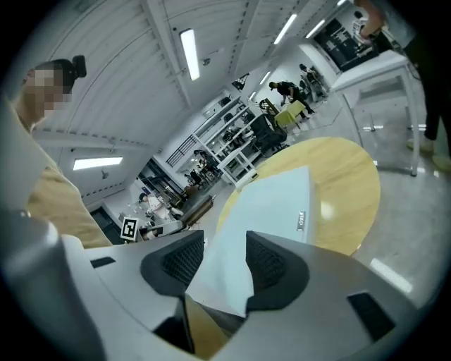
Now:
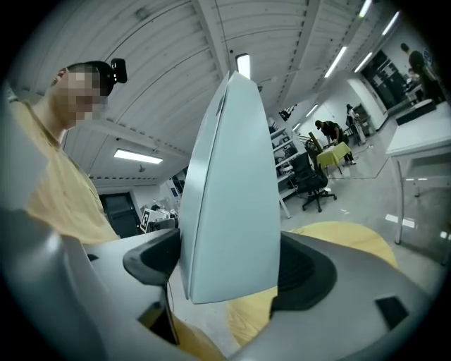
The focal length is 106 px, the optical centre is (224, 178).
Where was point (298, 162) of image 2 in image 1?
[257, 126]
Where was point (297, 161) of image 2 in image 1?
[256, 126]
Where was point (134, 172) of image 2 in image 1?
[98, 181]
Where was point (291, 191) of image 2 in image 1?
[257, 154]
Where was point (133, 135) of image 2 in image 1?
[86, 139]
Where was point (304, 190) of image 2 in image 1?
[267, 147]
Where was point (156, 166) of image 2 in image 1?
[118, 167]
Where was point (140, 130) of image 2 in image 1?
[92, 132]
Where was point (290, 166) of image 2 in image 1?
[251, 131]
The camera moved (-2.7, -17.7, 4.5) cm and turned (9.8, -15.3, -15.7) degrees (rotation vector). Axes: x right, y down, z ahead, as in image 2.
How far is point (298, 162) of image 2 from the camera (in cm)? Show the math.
Match in image 1: (257, 126)
Lens distortion: too large to triangulate
Depth ≈ 204.7 cm
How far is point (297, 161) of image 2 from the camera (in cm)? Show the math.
Match in image 1: (256, 126)
Lens distortion: too large to triangulate
Depth ≈ 205.0 cm
